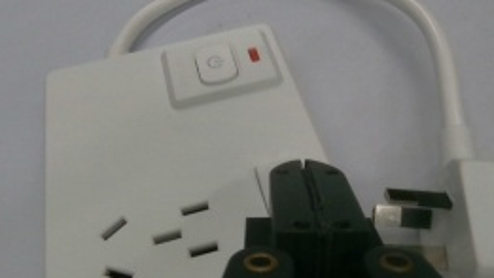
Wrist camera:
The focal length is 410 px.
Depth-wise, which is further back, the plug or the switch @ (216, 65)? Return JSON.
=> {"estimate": "switch"}
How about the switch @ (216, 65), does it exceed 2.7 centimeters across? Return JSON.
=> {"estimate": false}
